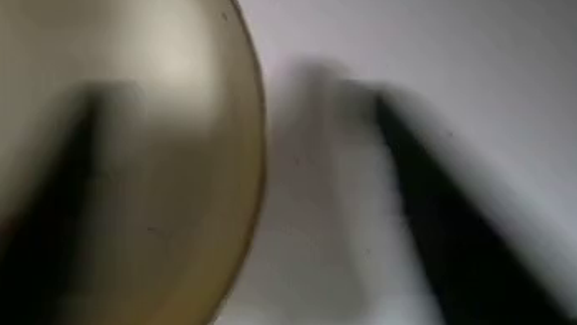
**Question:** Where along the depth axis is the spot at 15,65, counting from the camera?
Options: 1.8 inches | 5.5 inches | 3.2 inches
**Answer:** 5.5 inches

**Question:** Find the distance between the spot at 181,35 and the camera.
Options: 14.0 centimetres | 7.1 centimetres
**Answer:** 14.0 centimetres

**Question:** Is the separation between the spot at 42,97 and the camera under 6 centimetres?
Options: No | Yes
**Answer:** No

